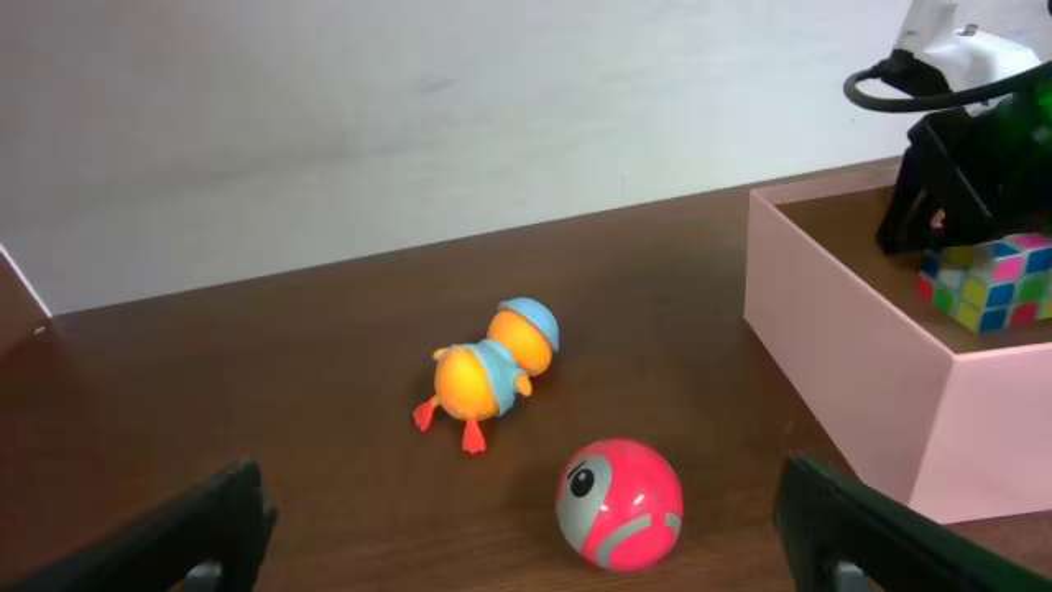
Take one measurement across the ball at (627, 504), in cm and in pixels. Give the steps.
Actual size ≈ 5.6 cm
Edges: (556, 504), (682, 504)
Apparent size = 682 - 556 = 126 px
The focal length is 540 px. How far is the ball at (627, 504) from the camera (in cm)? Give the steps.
Depth = focal length * actual size / apparent size = 540 * 5.6 / 126 = 24.0 cm
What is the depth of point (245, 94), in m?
0.539
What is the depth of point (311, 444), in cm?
36.8
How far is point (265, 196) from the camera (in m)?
0.591
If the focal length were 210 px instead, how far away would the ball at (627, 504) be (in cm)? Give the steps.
Depth = focal length * actual size / apparent size = 210 * 5.6 / 126 = 9.3 cm
